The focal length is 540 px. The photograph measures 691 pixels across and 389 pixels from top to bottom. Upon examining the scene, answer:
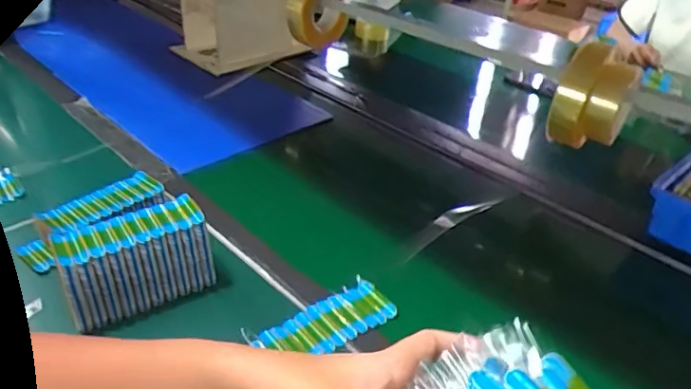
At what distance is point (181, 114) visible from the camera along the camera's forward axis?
3.479 ft

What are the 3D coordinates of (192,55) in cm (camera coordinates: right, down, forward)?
(-34.6, -31.4, 121.7)

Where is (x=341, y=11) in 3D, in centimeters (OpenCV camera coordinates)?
(-0.8, -35.8, 105.6)

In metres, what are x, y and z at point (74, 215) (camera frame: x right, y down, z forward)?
(-0.344, 0.027, 0.684)

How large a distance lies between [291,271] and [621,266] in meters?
0.559

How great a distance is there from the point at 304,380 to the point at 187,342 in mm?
89

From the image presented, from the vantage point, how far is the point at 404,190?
1.097 m

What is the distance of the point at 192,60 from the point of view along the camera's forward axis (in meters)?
1.218

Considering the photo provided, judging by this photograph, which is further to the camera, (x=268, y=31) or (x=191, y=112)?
(x=268, y=31)

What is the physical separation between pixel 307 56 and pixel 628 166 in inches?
39.27

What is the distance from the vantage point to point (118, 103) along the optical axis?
43.17 inches

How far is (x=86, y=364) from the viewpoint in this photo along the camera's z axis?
35.6 centimetres

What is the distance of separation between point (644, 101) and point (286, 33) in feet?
2.544

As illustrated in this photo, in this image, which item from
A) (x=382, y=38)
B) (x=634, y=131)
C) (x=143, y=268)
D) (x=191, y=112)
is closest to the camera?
(x=143, y=268)

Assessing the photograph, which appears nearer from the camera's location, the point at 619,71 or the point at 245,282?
the point at 245,282

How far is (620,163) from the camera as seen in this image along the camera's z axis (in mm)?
1599

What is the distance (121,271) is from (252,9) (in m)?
0.796

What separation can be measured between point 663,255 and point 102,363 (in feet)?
2.494

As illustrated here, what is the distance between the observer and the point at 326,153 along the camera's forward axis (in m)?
1.115

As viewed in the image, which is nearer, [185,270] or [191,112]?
[185,270]

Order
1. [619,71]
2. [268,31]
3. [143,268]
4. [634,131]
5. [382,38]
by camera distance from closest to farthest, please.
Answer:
[143,268], [619,71], [268,31], [382,38], [634,131]

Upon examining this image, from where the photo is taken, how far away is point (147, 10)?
1539mm

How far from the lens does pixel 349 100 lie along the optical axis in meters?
1.160
